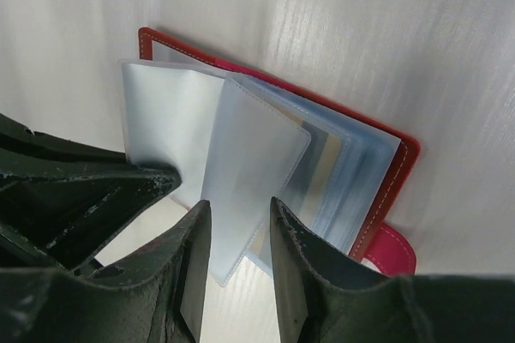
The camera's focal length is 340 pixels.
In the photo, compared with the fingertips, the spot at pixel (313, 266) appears lower.
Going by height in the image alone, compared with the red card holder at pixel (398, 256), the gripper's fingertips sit higher.
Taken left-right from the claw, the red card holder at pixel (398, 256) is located 6.9 centimeters right.
